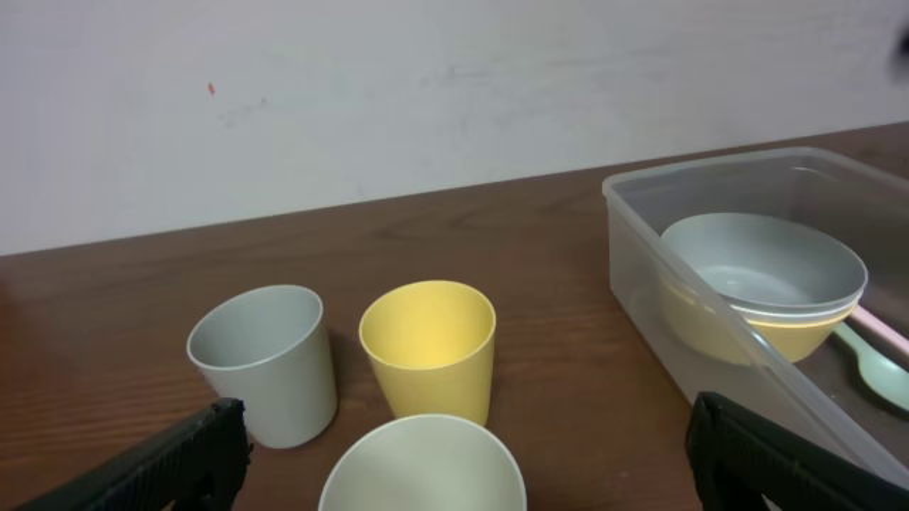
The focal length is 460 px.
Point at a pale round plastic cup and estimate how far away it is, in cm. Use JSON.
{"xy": [257, 345], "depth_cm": 30.6}
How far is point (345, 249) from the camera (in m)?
0.501
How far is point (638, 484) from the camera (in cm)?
25.2
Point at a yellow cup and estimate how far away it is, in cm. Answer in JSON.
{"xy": [428, 324], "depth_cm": 30.0}
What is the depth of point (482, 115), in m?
0.552
